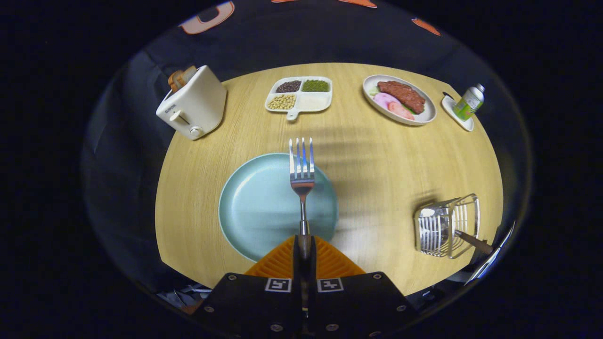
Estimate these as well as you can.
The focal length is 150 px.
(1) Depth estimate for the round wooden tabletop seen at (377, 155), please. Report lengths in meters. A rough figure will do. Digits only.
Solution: 0.27
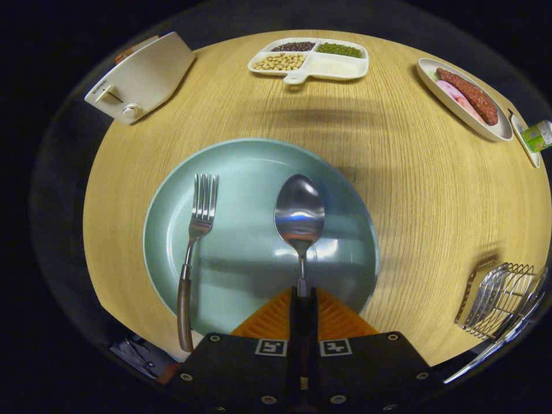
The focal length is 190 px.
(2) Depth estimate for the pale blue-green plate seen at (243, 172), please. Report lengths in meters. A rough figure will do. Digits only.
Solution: 0.17
